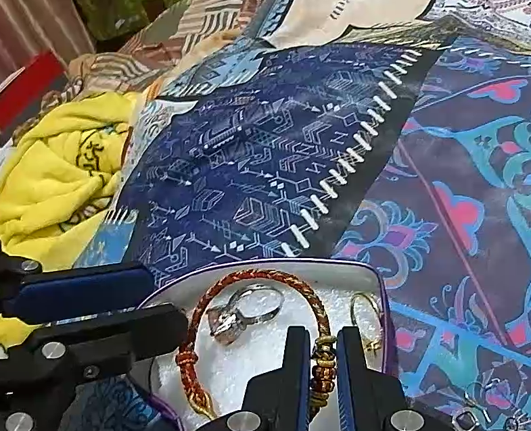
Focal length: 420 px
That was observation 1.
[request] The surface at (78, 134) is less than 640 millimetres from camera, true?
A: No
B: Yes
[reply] B
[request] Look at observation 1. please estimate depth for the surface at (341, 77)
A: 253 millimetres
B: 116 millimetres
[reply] A
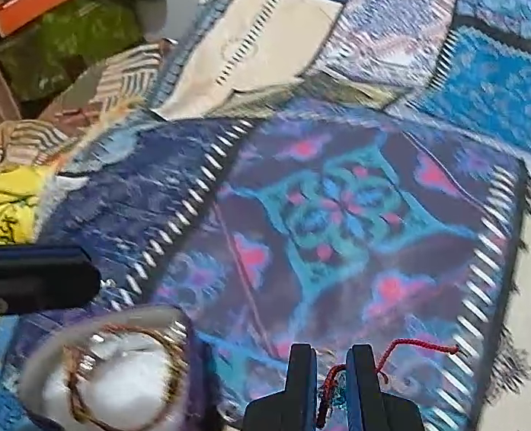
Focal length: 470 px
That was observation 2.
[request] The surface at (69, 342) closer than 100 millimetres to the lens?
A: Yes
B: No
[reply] B
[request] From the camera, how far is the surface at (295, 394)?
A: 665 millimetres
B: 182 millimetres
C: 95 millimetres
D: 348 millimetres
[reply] C
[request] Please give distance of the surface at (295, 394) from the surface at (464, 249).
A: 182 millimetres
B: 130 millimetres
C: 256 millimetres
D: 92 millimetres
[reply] A
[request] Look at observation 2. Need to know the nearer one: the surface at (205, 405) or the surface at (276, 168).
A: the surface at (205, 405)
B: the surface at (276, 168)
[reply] A
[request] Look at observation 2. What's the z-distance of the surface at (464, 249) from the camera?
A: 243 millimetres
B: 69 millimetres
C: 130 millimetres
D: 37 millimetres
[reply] A
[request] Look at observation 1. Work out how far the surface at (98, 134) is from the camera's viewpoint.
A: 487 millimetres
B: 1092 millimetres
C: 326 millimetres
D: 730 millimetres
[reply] A
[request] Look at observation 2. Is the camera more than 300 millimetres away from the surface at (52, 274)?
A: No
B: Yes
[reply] A
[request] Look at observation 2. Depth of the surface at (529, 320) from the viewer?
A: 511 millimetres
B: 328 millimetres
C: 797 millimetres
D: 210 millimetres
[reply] D
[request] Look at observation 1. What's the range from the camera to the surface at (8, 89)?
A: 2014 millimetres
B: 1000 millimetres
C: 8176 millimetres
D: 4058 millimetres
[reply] B
